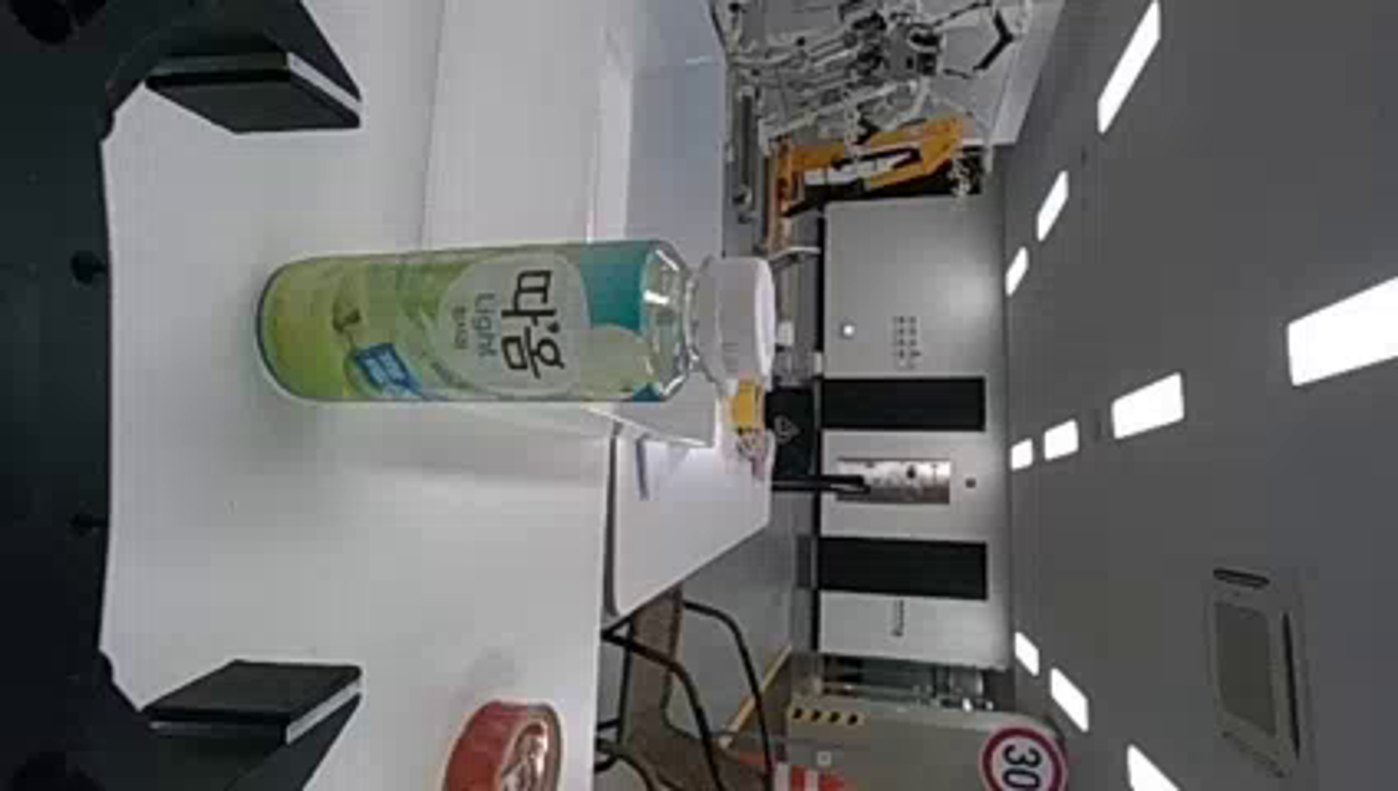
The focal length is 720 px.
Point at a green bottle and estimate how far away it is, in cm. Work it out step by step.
Pixel: (545, 321)
Edge pixels: (516, 248), (516, 400)
Size in pixels = 400 - 248 = 152 px
Physical size: about 5.0 cm
Distance from the camera = focal length * physical size / size in pixels = 720 * 5.0 / 152 = 23.7 cm
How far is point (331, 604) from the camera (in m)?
0.287
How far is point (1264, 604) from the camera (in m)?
3.328
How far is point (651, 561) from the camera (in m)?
1.014
